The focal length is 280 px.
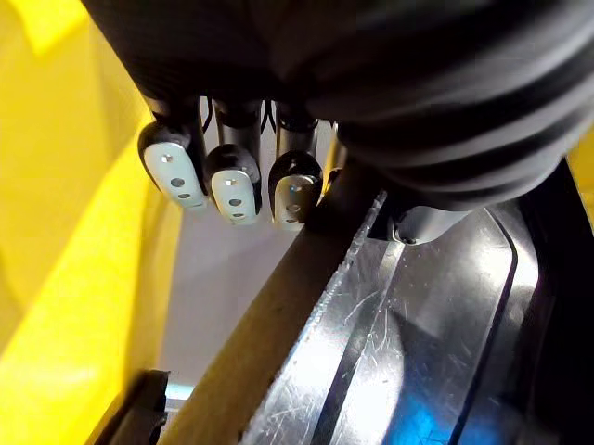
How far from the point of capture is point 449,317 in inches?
5.90

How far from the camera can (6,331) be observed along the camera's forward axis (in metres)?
0.115

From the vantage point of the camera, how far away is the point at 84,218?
155mm

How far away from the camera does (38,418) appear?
14.9 cm

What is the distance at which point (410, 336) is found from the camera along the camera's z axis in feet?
0.440

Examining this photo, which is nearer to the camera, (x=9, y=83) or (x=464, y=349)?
(x=9, y=83)

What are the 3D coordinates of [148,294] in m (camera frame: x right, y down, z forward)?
(-0.162, 0.063, 0.293)

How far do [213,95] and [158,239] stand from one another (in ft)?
0.815

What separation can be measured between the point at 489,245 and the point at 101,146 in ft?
0.770

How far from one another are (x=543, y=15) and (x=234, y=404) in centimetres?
9.1

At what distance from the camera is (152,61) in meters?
0.066

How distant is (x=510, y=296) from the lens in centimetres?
17.6

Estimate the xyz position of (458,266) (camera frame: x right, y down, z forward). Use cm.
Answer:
(8.7, 1.8, 15.8)

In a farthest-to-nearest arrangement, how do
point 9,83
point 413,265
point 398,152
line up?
point 413,265, point 9,83, point 398,152

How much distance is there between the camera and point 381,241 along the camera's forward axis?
0.434 ft

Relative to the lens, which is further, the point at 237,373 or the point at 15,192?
the point at 15,192

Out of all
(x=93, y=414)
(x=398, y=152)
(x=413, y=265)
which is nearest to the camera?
(x=398, y=152)

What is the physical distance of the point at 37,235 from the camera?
0.123 metres

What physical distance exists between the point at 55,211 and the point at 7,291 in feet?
0.128

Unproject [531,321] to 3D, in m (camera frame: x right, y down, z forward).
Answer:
(0.155, 0.059, 0.190)

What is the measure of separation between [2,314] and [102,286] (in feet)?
0.274

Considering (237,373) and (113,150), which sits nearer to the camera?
(237,373)

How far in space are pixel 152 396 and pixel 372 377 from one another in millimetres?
299
